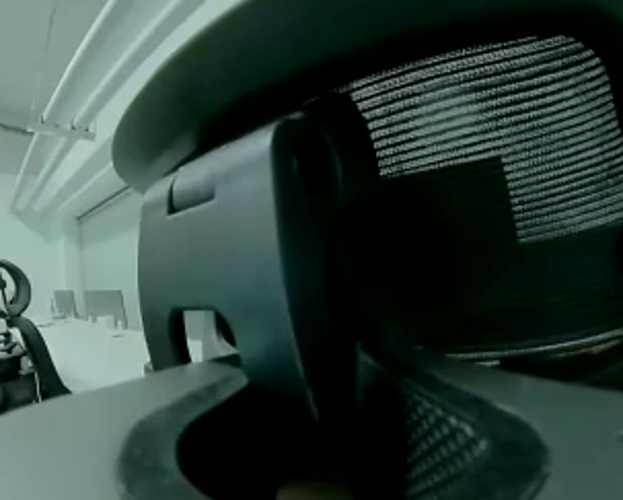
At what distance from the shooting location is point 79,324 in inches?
80.71

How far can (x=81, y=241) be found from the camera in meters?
2.857

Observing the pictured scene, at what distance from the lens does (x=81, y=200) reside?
244.5cm

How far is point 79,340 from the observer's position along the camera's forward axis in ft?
5.042

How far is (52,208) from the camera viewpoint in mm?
2863

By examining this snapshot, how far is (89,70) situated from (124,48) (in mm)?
196

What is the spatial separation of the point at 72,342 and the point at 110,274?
1088mm

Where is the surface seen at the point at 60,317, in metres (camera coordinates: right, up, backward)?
(-2.259, -0.706, -2.427)

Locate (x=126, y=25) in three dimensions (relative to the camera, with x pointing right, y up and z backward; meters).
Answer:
(-0.685, 0.779, -0.838)

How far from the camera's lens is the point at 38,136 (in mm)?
1462

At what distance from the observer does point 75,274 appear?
2840mm

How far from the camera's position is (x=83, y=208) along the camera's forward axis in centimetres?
269.1
